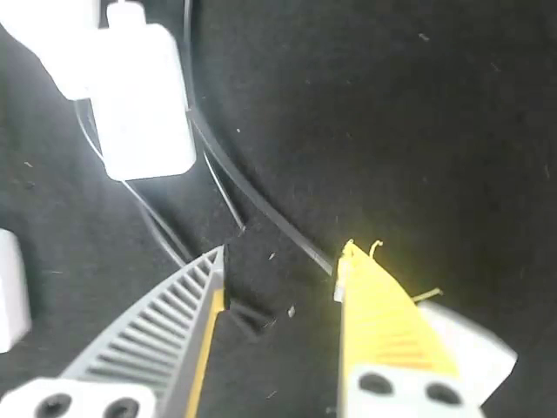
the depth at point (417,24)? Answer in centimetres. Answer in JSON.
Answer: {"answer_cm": 15.3}
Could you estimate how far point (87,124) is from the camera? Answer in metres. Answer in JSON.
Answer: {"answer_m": 0.159}
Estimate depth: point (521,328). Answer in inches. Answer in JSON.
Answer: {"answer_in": 7.4}
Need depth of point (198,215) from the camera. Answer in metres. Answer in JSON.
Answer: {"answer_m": 0.172}
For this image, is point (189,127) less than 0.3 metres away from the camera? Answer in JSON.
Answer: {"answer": true}
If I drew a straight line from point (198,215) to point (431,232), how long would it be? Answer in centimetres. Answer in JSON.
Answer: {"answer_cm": 10.2}
